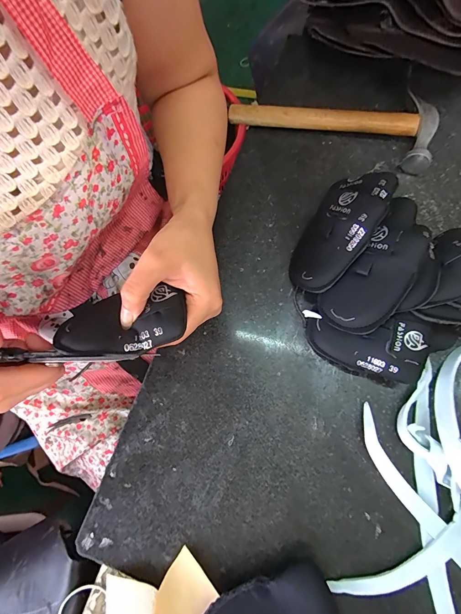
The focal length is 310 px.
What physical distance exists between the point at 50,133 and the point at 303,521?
0.333 metres

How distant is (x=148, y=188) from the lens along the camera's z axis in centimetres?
32.6

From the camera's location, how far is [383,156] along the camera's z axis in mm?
351

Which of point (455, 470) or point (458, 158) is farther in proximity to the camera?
point (458, 158)

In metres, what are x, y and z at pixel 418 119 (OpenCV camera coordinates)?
(0.209, -0.208, 0.339)

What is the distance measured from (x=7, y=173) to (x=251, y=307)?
0.218 m

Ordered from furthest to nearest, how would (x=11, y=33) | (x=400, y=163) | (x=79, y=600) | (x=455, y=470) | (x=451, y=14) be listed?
(x=451, y=14)
(x=400, y=163)
(x=79, y=600)
(x=455, y=470)
(x=11, y=33)

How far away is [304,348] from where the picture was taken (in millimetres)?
292

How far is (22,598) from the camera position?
0.274 m

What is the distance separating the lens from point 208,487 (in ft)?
0.860

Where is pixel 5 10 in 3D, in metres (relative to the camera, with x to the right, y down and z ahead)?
(-0.109, -0.143, 0.147)

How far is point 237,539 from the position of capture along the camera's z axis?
0.248 metres

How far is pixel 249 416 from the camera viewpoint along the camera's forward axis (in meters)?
0.278

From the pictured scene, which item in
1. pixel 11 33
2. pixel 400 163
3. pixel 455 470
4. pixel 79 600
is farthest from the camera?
pixel 400 163

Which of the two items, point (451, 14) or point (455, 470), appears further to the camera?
point (451, 14)

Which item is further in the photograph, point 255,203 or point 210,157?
point 255,203

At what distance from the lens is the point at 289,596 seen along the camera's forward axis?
21.8 centimetres

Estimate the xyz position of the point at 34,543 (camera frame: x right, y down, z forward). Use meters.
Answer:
(-0.199, 0.240, 0.310)

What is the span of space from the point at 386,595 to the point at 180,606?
0.155m

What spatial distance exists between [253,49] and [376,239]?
55.9 centimetres

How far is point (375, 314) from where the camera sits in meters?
0.257

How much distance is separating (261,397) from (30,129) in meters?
0.259

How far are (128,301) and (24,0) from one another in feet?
0.532
